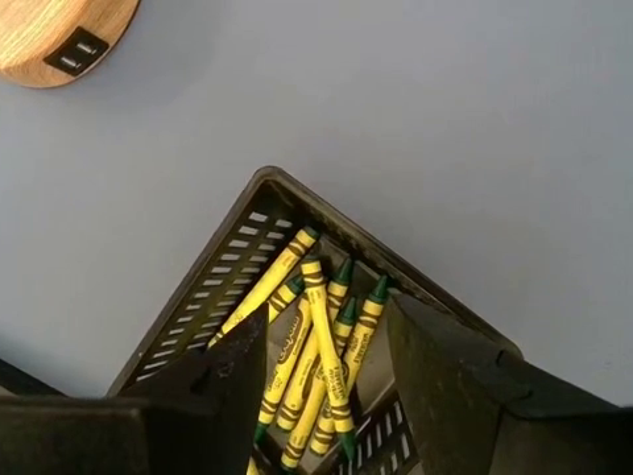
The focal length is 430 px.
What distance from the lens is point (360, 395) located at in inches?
8.12

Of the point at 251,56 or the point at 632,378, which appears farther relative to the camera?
the point at 251,56

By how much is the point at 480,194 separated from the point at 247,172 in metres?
0.111

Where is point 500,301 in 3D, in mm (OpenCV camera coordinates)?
(81, 28, 196)

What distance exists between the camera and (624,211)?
7.32 inches

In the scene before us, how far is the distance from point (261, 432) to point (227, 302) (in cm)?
7.0

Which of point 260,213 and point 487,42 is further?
point 487,42

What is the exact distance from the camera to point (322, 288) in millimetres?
193

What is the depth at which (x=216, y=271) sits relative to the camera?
0.176 meters

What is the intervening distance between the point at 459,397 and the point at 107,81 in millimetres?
244

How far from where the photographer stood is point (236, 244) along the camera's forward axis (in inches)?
6.84

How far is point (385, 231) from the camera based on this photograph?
205 millimetres

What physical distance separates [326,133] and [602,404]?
0.170 meters

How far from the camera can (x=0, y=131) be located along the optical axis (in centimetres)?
24.9

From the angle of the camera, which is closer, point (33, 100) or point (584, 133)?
point (584, 133)

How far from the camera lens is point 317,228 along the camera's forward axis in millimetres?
199

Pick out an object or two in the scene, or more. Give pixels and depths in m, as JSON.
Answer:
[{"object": "black basket", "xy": [248, 264], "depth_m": 0.194}]

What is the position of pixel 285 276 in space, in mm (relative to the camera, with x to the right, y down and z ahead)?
(-15, 18, 198)
